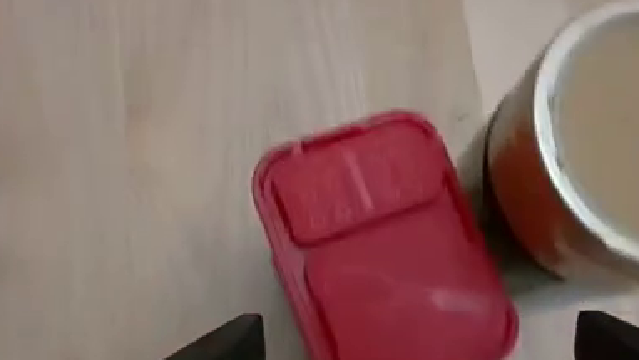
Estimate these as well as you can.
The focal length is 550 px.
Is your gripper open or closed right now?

It's open

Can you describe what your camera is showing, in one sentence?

A red plastic-looking item with rounded corners lies on a pale wooden surface beside an orange and white container with a light rim, with the dark tips of the gripper at the bottom edge.

Is the red blocky spice tin seen at x=382, y=255 less than 1 centimeter from where the fingers end?

No

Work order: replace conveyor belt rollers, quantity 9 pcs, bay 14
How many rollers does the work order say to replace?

9 pcs

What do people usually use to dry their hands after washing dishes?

A towel

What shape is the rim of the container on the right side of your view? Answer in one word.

Round

